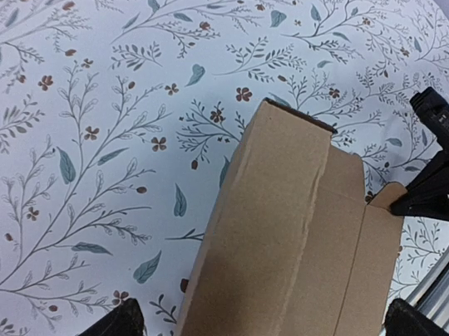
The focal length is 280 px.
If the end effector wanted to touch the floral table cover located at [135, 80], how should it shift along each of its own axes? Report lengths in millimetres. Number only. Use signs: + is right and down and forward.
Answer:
[-119, -67, +188]
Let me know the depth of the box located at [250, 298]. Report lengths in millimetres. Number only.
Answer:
126
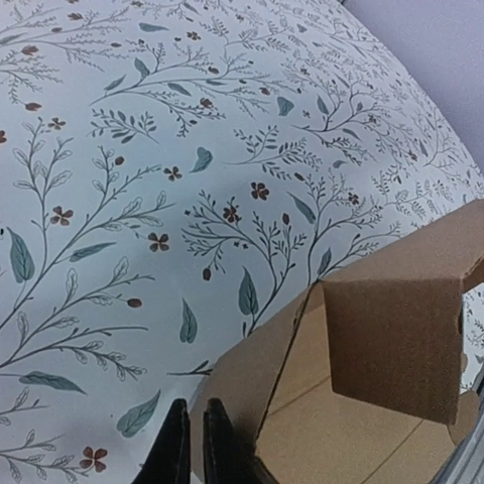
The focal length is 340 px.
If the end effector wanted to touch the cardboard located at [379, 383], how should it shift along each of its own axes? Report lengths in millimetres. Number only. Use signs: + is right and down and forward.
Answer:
[+54, -11, -2]
